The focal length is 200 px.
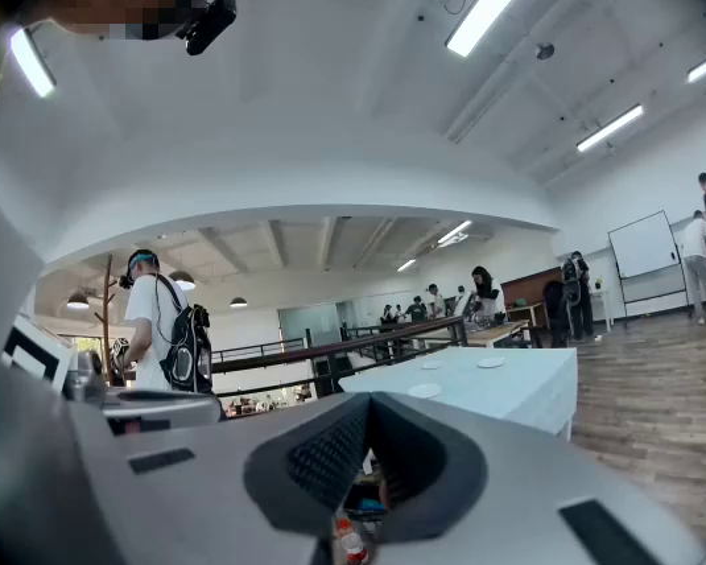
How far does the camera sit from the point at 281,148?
163.1 centimetres

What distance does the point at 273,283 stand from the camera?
6.481m

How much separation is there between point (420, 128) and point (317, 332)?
248.57 inches

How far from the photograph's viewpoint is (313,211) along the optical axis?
1650mm

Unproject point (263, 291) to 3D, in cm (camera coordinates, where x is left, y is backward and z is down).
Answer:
(297.1, -634.2, 26.3)

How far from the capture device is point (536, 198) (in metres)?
2.684

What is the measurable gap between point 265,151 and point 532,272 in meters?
5.381

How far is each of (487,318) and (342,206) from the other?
2155mm

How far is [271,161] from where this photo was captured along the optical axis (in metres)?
1.571

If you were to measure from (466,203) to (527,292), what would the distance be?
3.456m

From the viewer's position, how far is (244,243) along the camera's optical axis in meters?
4.914

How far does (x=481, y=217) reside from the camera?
2170mm

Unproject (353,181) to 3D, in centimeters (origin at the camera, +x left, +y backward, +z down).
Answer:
(1.0, -171.9, -92.1)

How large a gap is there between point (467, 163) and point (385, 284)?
4890 millimetres

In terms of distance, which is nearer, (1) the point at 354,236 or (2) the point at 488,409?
(2) the point at 488,409

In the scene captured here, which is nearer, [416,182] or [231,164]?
[231,164]

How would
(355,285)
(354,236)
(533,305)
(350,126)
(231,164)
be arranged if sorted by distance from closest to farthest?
(231,164) → (350,126) → (533,305) → (354,236) → (355,285)

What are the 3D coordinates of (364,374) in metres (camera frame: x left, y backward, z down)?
(-0.071, -1.208, 0.594)

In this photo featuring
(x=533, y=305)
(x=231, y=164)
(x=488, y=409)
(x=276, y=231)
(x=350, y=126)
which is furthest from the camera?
(x=276, y=231)

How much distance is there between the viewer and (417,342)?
2982 mm

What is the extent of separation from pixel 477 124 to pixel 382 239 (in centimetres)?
362.1

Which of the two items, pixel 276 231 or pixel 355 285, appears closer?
pixel 276 231

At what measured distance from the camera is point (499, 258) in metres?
4.455
